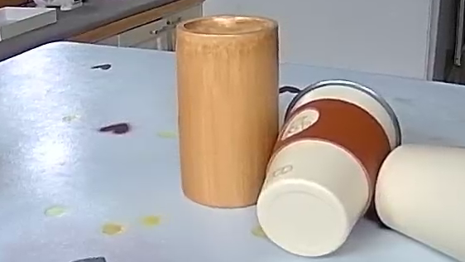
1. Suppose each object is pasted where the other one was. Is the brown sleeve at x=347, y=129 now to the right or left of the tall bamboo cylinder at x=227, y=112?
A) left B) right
A
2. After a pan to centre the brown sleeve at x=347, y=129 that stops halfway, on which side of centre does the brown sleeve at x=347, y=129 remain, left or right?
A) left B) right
B
